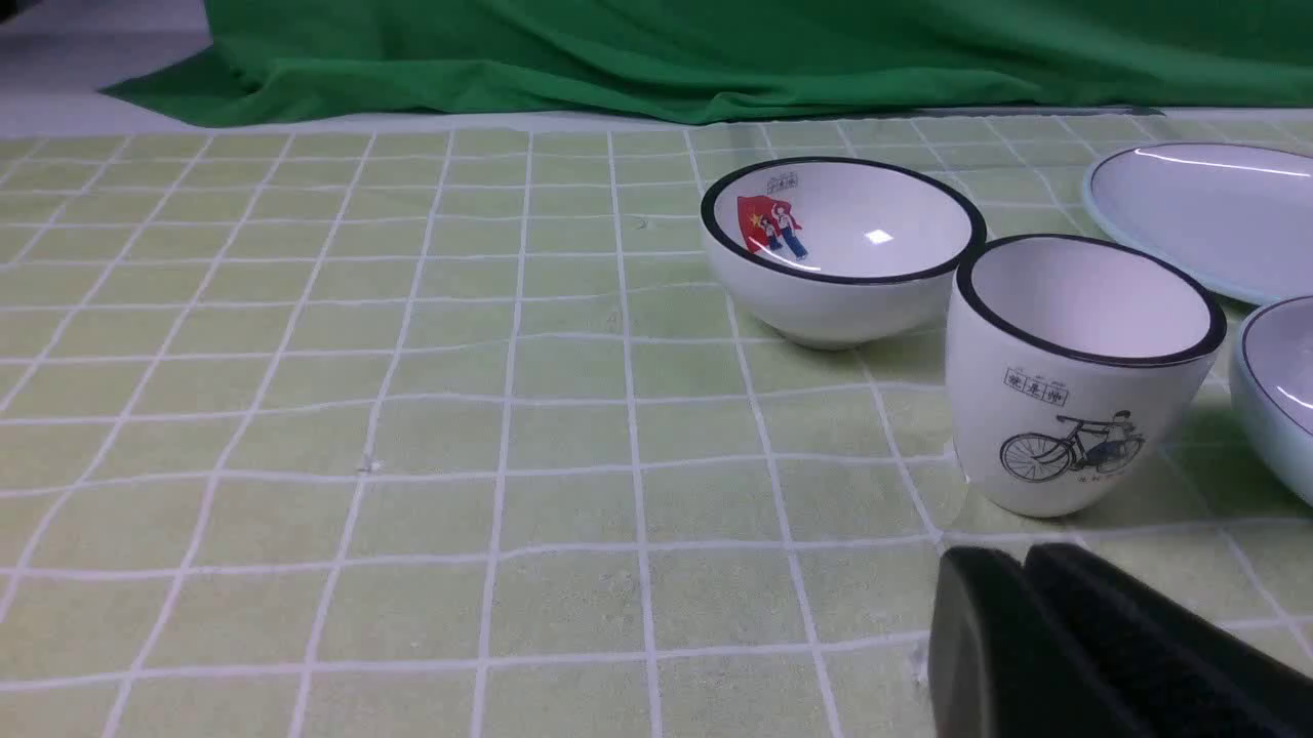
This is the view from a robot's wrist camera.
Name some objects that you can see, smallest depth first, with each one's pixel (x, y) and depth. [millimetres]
- white cup: [1070, 359]; 249 mm
- white bowl: [828, 252]; 416 mm
- white plate: [1238, 219]; 464 mm
- green cloth: [692, 62]; 589 mm

